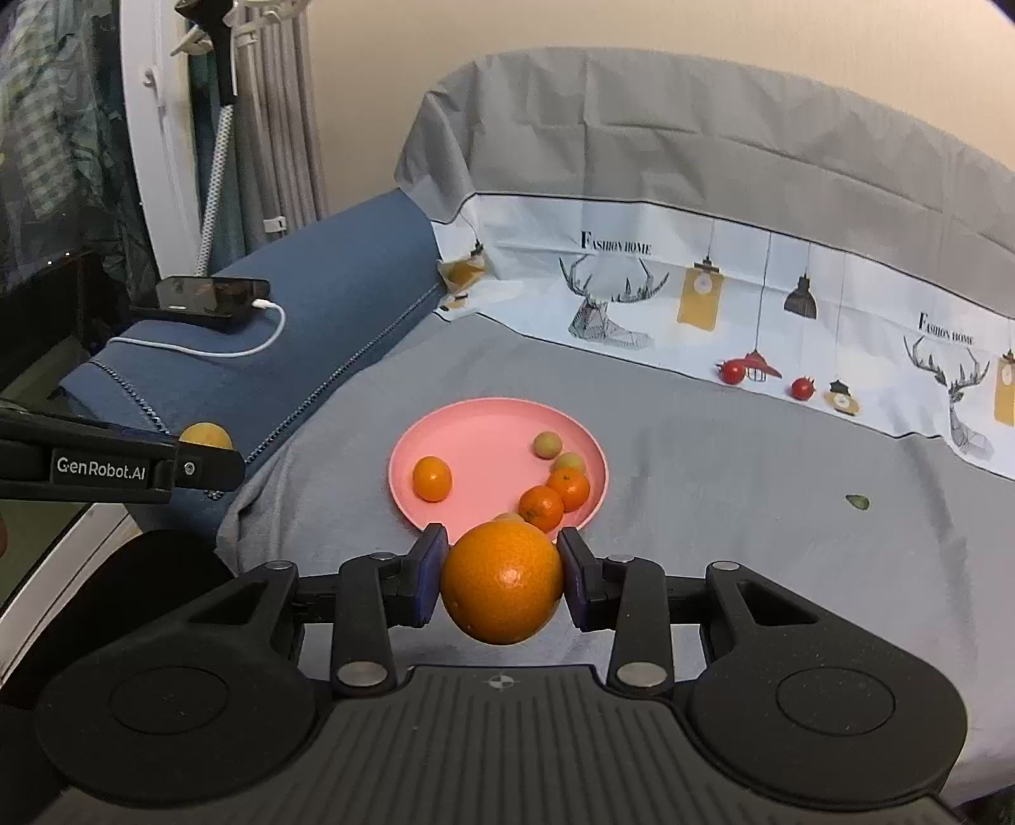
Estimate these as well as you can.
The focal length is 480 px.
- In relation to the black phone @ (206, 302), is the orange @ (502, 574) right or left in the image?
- right
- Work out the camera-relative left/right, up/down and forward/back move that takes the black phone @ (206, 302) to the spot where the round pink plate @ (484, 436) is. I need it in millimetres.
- right: 271 mm, down: 132 mm and forward: 99 mm
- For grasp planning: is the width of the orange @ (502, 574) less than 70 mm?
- yes
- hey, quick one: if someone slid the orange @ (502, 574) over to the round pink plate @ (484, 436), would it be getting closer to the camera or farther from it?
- farther
